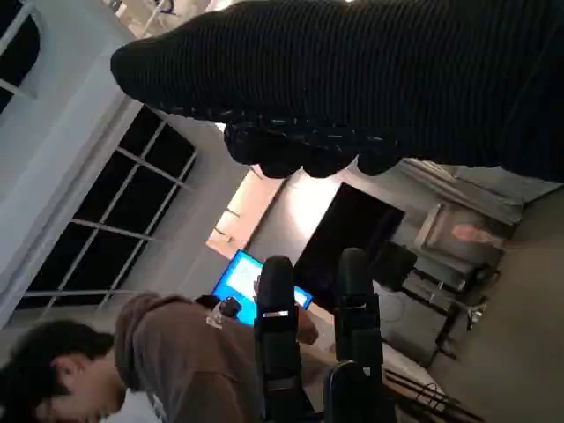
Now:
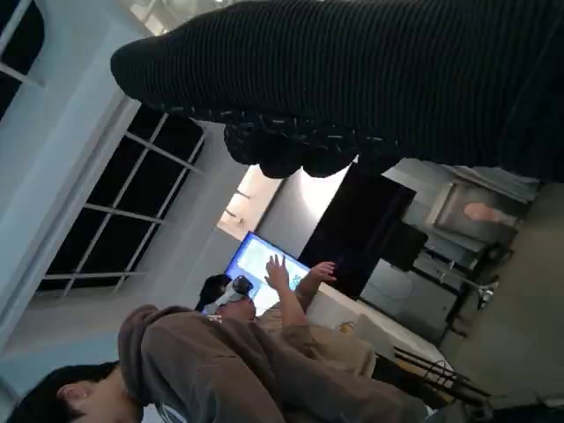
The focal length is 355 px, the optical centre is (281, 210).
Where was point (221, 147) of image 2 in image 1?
[214, 162]
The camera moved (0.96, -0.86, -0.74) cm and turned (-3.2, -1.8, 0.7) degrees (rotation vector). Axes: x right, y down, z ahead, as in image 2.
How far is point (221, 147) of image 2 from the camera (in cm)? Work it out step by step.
Same point in image 1: (214, 162)
Lens distortion: small
With the camera's turn undone = (214, 162) rotated by (3.2, 1.8, -0.7) degrees = (224, 143)
Parallax in y = 143 - 147 = -4 px, too small to triangulate
Estimated depth: about 155.2 cm
